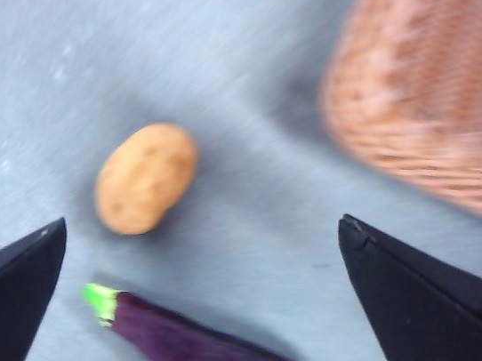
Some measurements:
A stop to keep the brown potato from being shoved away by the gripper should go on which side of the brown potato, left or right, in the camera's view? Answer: left
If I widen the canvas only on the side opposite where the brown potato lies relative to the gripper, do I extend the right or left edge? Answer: right
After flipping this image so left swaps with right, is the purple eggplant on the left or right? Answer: right
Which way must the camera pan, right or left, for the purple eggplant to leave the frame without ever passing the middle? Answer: right
